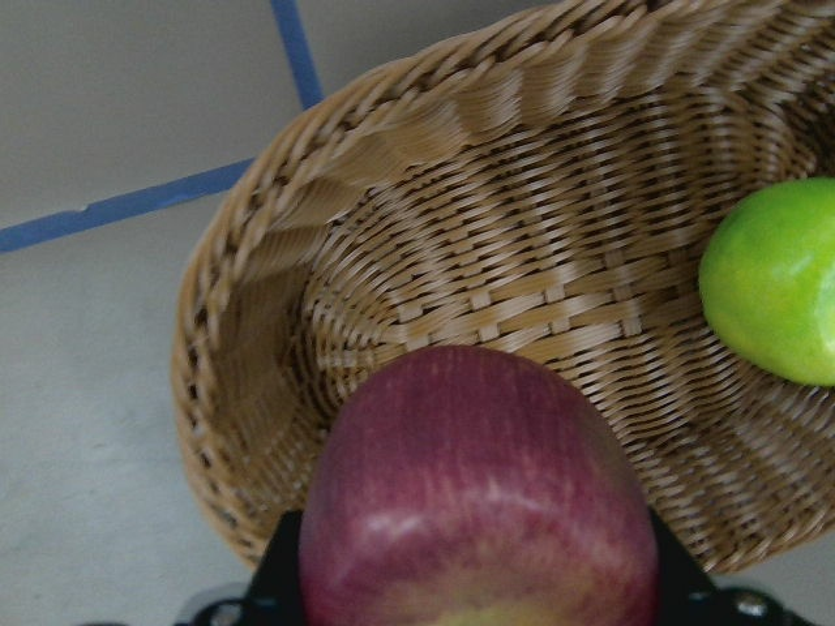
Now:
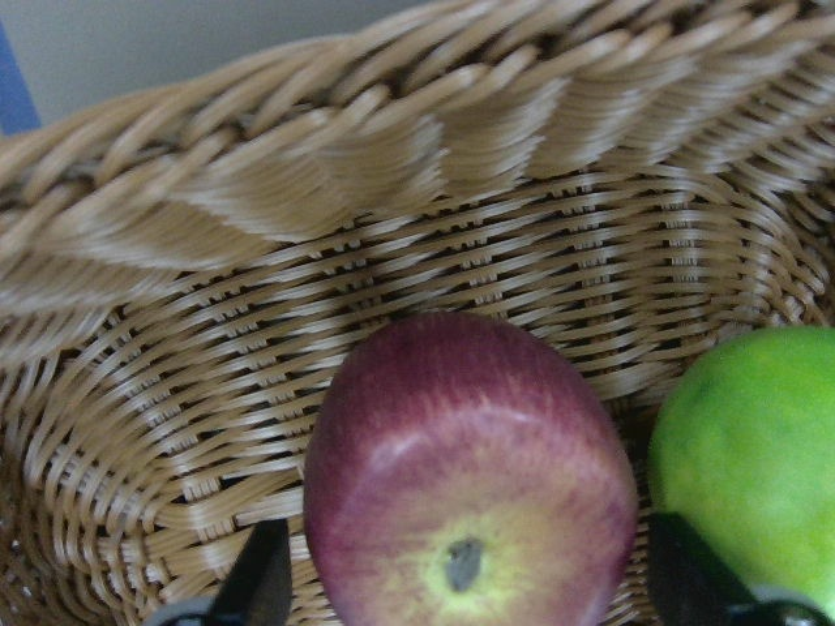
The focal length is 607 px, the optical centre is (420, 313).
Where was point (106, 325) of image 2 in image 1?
[358, 202]
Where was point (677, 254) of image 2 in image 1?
[715, 146]
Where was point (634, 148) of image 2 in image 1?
[686, 73]
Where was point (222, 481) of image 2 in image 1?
[424, 309]
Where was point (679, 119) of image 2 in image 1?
[713, 51]
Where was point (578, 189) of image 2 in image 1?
[649, 104]
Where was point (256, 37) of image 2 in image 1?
[447, 17]
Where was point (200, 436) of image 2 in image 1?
[411, 276]
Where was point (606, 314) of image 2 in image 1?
[670, 187]
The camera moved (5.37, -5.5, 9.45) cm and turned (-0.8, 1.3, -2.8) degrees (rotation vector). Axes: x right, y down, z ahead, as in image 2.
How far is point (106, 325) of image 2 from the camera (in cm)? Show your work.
Match in image 1: (358, 202)
Lens distortion: small
Without the rotation = (358, 202) rotated by (0.8, -1.3, 2.8) degrees = (350, 190)
Disparity in x = 350 - 106 = 244 px
Pixels from centre = 350 - 420 = -70 px
Depth = (focal length · move right - pixels from centre · move ahead) / disparity = (607 · 5.37 - (-70) · 9.45) / 244 = (3259.59 - (-661.5)) / 244 = 3921.09 / 244 = 16.1 cm
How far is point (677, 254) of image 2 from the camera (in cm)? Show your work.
Match in image 1: (715, 146)
Lens distortion: small
Without the rotation = (715, 146) rotated by (0.8, -1.3, 2.8) degrees = (707, 153)
Disparity in y = 153 - 254 = -101 px
Pixels from centre = 153 - 313 = -160 px
Depth = (focal length · move down - pixels from centre · move ahead) / disparity = (607 · (-5.5) - (-160) · 9.45) / (-101) = (-3338.5 - (-1512)) / (-101) = -1826.5 / (-101) = 18.1 cm
